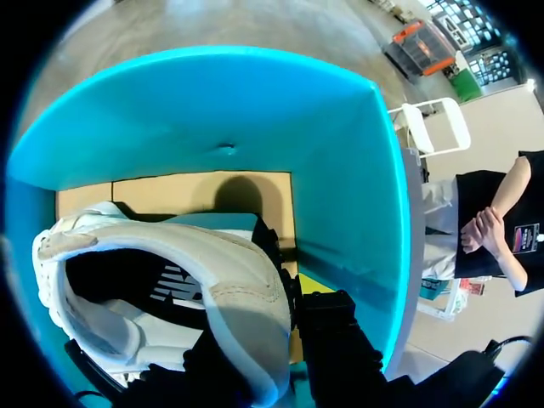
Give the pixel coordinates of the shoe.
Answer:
[171,281]

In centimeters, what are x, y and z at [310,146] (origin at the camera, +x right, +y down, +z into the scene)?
(2.2, -5.2, 14.1)

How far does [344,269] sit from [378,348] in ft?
0.22

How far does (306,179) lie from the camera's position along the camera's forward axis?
0.543ft

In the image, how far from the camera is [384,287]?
0.271ft

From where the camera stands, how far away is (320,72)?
0.06 metres

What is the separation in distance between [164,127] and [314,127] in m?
0.10

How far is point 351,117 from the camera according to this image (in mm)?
92

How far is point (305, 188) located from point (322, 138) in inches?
2.15

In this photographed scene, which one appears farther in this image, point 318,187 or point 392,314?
point 318,187

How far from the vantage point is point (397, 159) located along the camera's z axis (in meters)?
0.07

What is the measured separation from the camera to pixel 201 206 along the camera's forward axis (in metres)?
0.17

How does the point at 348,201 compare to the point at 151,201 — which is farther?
the point at 151,201

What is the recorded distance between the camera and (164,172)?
148mm

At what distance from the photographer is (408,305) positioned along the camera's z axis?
0.948ft

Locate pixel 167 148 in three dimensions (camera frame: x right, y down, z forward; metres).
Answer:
(-0.088, -0.045, 0.107)

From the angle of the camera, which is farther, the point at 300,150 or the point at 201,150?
the point at 300,150

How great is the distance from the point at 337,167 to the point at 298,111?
47mm
